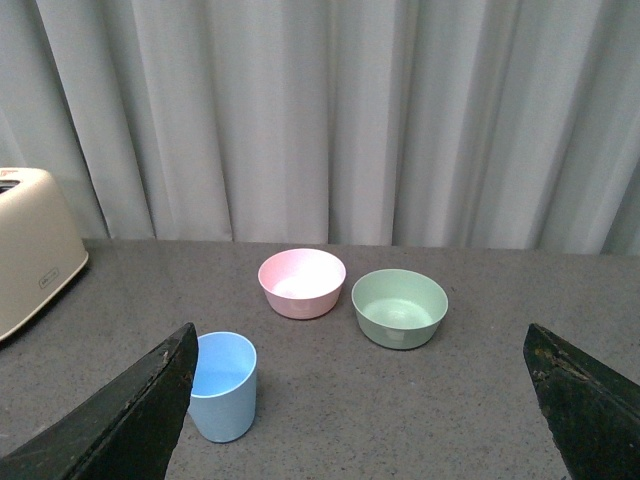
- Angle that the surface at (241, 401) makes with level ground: 83°
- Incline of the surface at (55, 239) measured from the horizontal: 89°
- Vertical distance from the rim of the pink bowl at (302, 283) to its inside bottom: 4.3 centimetres
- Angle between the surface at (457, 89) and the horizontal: 87°
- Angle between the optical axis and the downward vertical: 61°
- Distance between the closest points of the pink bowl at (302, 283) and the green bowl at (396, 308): 1.7 centimetres
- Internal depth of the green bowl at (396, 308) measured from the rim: 4.3 centimetres
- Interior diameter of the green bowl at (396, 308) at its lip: 11.2 centimetres
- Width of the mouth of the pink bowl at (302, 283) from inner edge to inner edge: 11.5 centimetres
